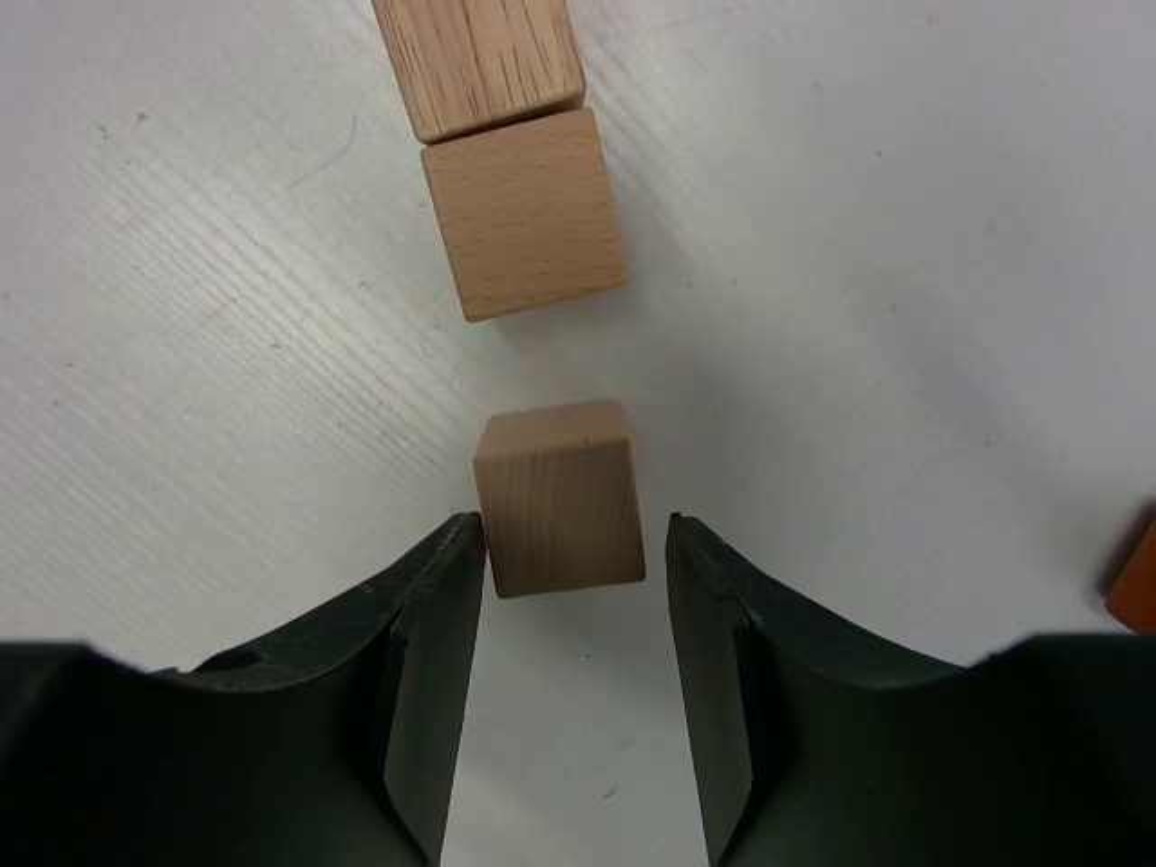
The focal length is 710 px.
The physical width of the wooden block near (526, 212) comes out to 2.9 cm.
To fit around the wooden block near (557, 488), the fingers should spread 3.0 cm.
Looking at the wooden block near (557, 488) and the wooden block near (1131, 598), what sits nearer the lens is the wooden block near (557, 488).
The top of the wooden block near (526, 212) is 2.9 cm above the work surface.
